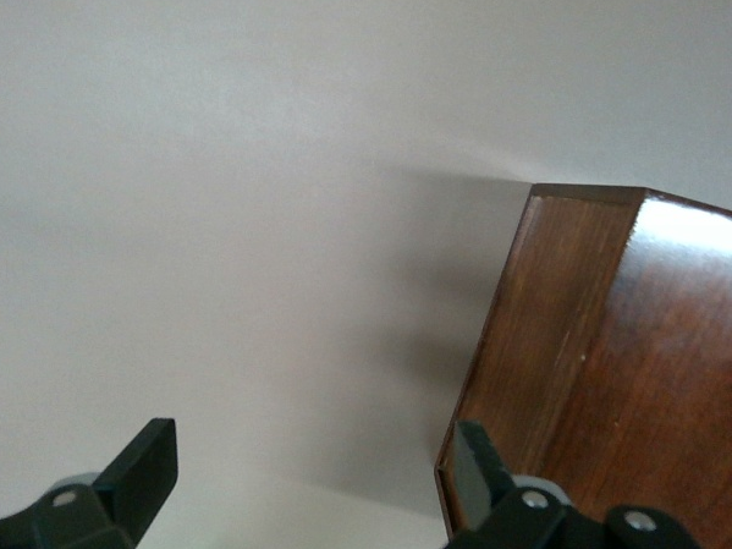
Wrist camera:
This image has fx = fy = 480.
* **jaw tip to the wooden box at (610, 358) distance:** 23.2 cm.
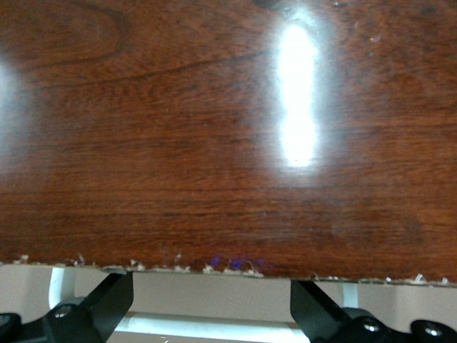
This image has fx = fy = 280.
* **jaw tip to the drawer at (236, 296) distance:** 14.0 cm.
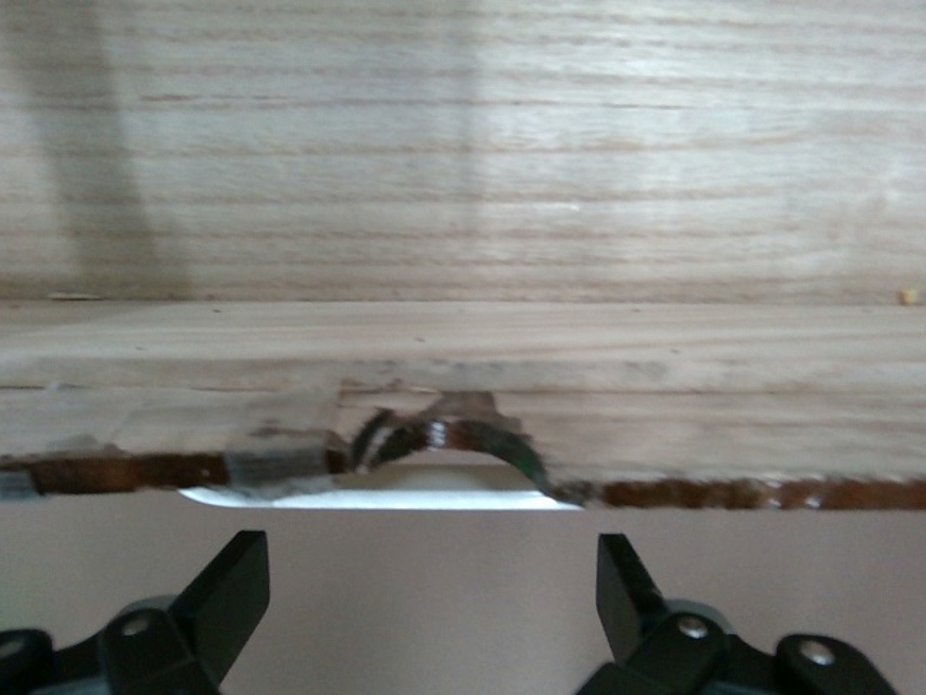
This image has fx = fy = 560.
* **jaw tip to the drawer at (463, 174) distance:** 11.2 cm.
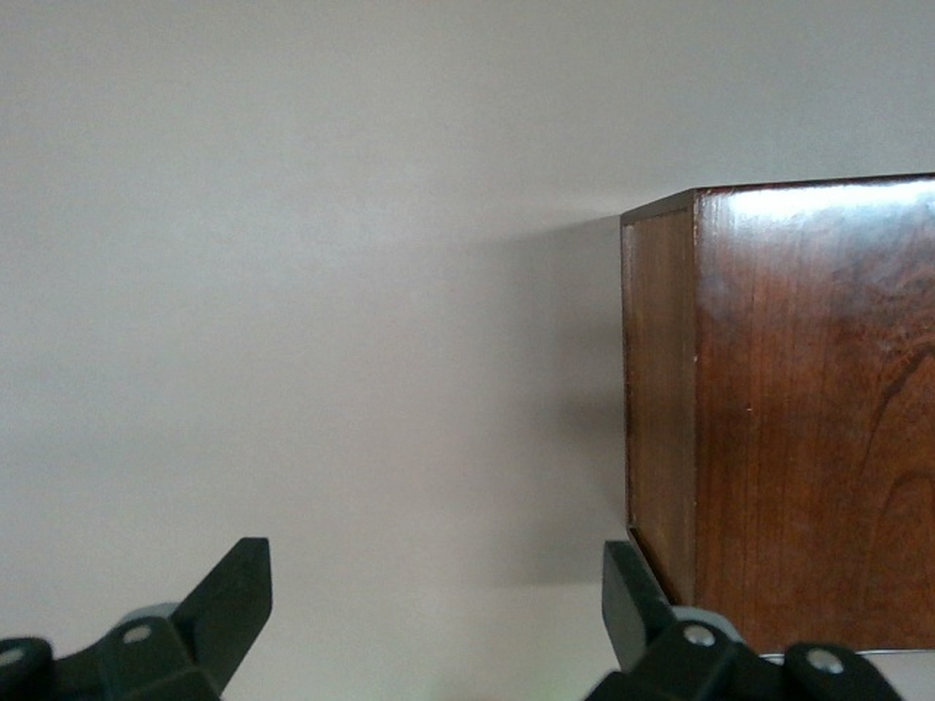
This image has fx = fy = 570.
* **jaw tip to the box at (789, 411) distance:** 32.3 cm.
